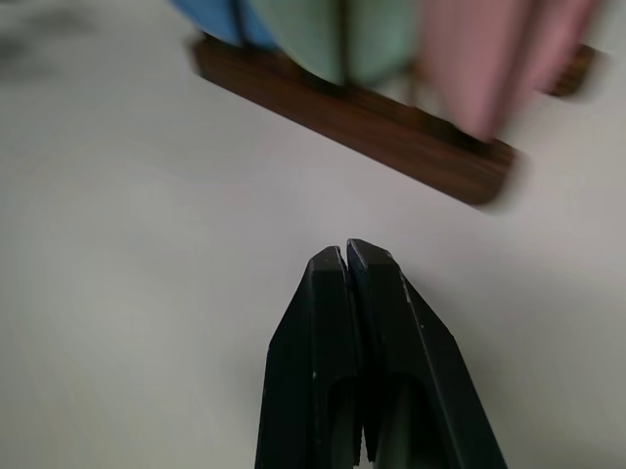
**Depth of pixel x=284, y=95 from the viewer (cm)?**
21.1 centimeters

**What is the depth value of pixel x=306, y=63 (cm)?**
17.3 centimeters

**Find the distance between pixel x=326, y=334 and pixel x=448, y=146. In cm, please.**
12.7 centimeters

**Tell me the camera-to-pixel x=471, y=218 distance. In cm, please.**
16.8 centimeters

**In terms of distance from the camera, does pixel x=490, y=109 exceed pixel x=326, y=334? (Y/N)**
Y

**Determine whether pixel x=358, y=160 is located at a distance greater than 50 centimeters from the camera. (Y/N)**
N

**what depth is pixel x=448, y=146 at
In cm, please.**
16.4 centimeters

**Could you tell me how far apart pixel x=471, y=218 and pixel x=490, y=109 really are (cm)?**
5.1 centimeters

